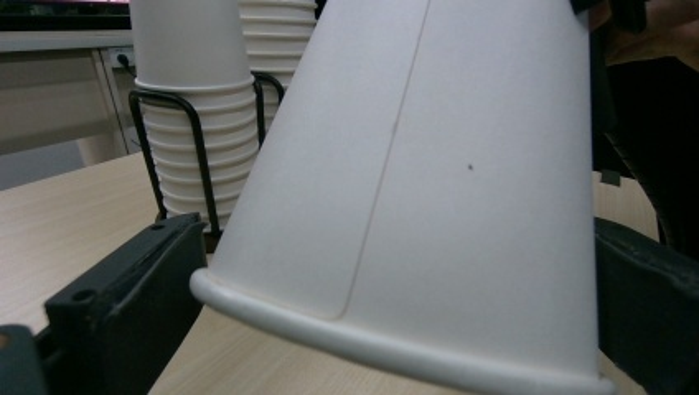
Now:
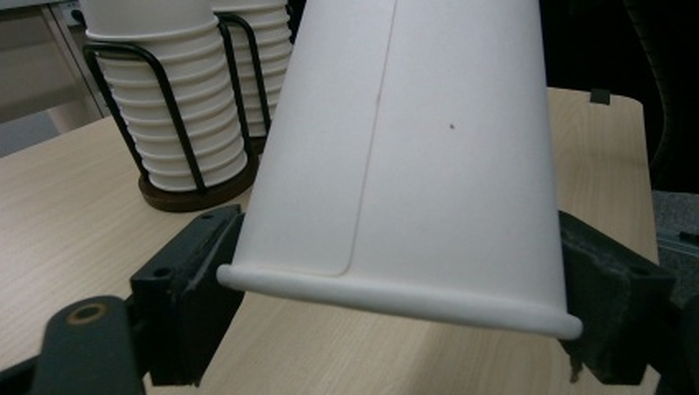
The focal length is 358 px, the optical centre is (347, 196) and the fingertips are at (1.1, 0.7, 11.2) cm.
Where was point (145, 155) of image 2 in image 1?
[167, 194]
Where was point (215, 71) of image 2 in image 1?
[245, 124]
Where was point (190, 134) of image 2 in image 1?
[213, 179]
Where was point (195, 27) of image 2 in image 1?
[233, 84]
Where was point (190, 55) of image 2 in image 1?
[224, 107]
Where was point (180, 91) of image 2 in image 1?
[210, 139]
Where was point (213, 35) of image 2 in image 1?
[248, 92]
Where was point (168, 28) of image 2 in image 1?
[209, 83]
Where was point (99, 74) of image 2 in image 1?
[139, 117]
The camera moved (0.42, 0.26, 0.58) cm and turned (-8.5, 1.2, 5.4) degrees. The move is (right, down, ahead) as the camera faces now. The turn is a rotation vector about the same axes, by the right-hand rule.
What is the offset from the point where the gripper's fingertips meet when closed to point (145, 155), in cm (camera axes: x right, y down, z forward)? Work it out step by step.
Match in image 1: (167, 194)
Lens distortion: small
Without the rotation = (167, 194) rotated by (8.5, -1.2, -5.4) degrees = (154, 158)
Parallax in x = 154 - 145 = 9 px, too small to triangulate
Depth ≈ 26.1 cm
Right of the camera = (x - centre x) · depth / focal length = (145 - 347) · 26.1 / 358 = -14.7 cm
Down from the camera = (y - centre y) · depth / focal length = (155 - 196) · 26.1 / 358 = -3.0 cm
Offset = (right, down, depth) - fingertips = (-14.7, -3.0, 26.1) - (1.1, 0.7, 11.2) = (-15.8, -3.7, 14.9) cm
Would closing now pinch that exact spot? no
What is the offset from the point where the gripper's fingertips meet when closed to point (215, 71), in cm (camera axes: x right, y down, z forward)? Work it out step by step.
Match in image 1: (245, 124)
Lens distortion: small
Without the rotation = (245, 124) rotated by (8.5, -1.2, -5.4) degrees = (223, 77)
Parallax in x = 223 - 215 = 8 px, too small to triangulate
Depth ≈ 24.6 cm
Right of the camera = (x - centre x) · depth / focal length = (215 - 347) · 24.6 / 358 = -9.1 cm
Down from the camera = (y - centre y) · depth / focal length = (71 - 196) · 24.6 / 358 = -8.6 cm
Offset = (right, down, depth) - fingertips = (-9.1, -8.6, 24.6) - (1.1, 0.7, 11.2) = (-10.2, -9.3, 13.4) cm
Would closing now pinch that exact spot? no
